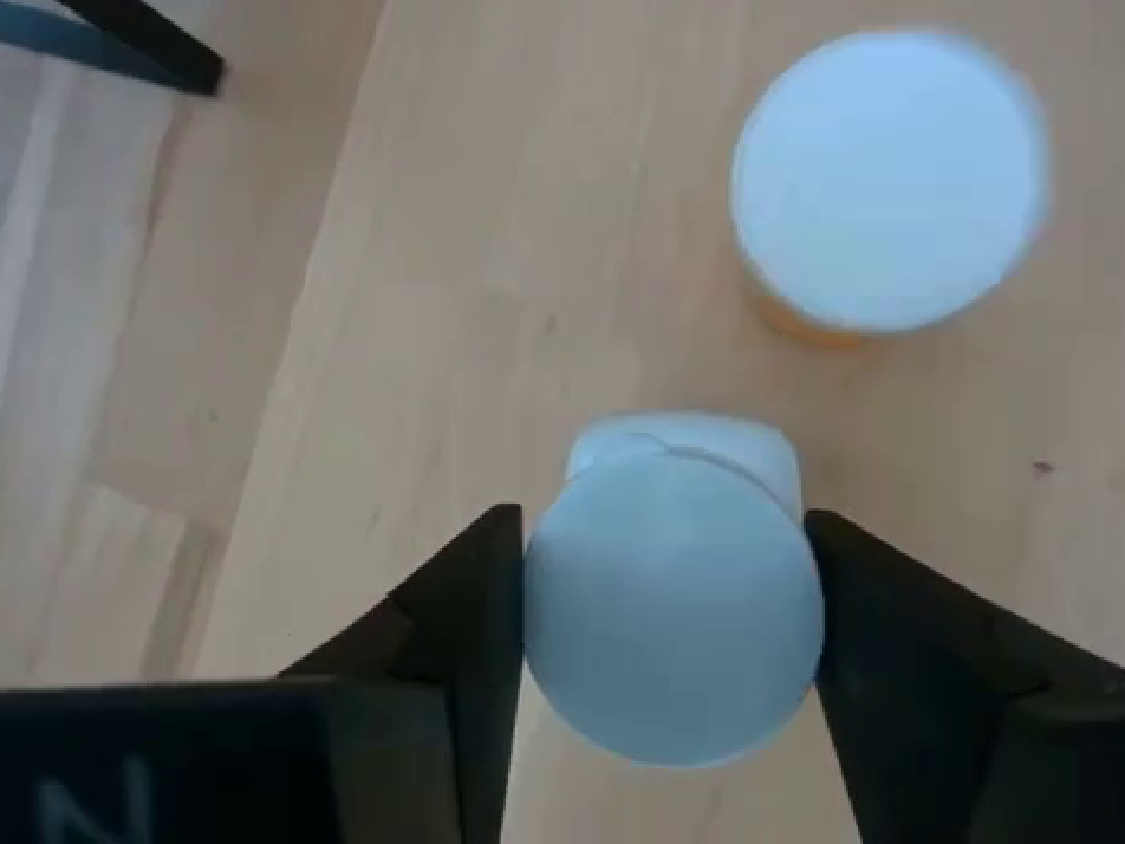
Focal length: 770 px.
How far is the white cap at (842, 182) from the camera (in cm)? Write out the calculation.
True span ≈ 4.5 cm
Endpoints: (731, 182), (1045, 182)
Span in the image = 1045 - 731 = 314 px
Distance from the camera = focal length · true span / span in the image = 770 · 4.5 / 314 = 11.0 cm
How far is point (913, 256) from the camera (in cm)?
11.2
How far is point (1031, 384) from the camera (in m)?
0.171
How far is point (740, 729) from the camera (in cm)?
9.3
